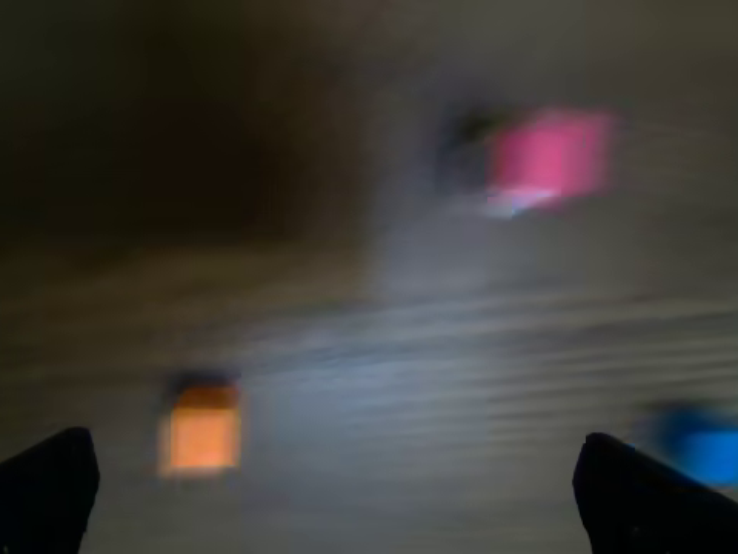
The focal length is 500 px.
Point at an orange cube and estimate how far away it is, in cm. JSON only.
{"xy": [203, 431], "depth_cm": 20.7}
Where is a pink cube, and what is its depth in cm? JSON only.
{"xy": [551, 154], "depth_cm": 17.3}
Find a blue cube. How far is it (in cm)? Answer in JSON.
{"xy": [720, 451], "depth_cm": 25.2}
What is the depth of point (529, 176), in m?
0.175
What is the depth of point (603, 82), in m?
0.239
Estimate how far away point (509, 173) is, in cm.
18.0
